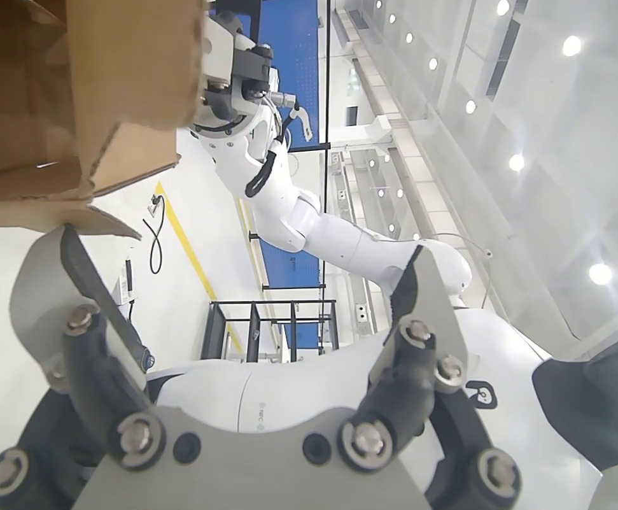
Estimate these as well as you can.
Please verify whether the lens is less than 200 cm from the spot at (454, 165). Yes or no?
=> no
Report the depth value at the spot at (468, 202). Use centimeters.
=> The depth of the spot at (468, 202) is 513.8 cm.
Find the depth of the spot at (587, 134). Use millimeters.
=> The range from the camera to the spot at (587, 134) is 3442 mm.
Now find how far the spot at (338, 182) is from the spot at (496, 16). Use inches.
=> The segment joining the spot at (496, 16) and the spot at (338, 182) has a length of 137.0 in.
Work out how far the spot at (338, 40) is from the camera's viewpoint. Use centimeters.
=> The range from the camera to the spot at (338, 40) is 641.0 cm.
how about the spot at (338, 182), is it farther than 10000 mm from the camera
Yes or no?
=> no
